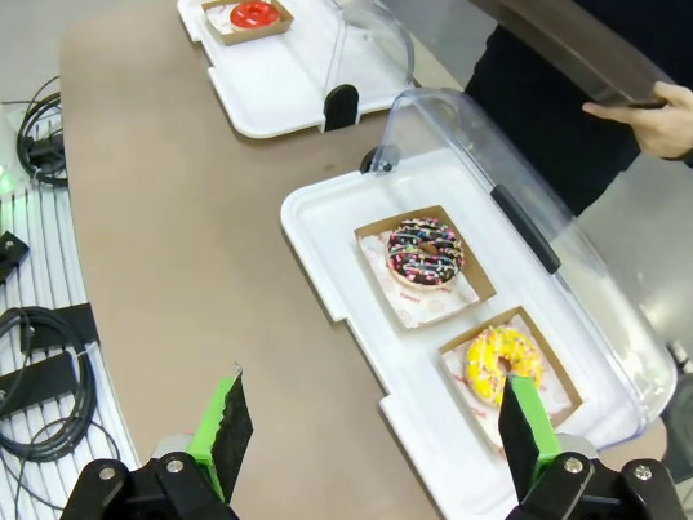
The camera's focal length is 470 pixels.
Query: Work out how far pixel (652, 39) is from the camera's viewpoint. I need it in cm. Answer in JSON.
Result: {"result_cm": 48.1}
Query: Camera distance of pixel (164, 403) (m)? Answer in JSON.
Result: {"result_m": 0.454}
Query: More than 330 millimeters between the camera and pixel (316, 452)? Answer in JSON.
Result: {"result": true}
